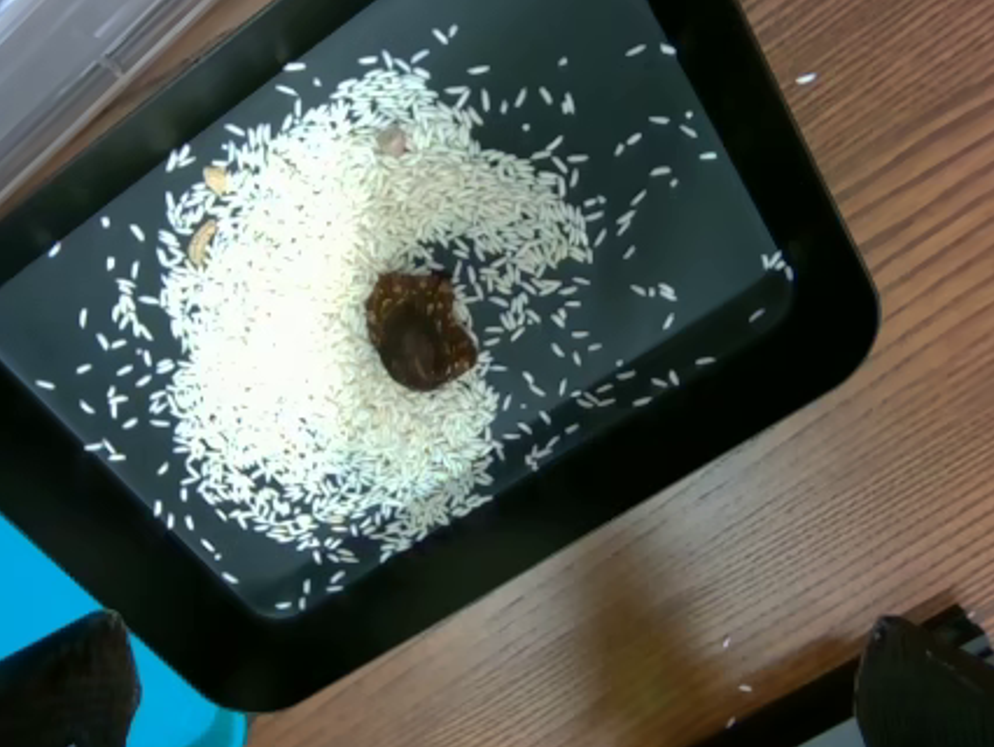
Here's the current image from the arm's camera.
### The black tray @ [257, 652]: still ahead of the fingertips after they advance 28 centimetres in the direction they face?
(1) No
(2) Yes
(1)

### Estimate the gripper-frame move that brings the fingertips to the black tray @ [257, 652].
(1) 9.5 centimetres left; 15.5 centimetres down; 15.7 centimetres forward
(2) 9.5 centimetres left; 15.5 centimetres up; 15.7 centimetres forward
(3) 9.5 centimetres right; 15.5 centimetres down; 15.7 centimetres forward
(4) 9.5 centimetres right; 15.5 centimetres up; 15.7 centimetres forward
(1)

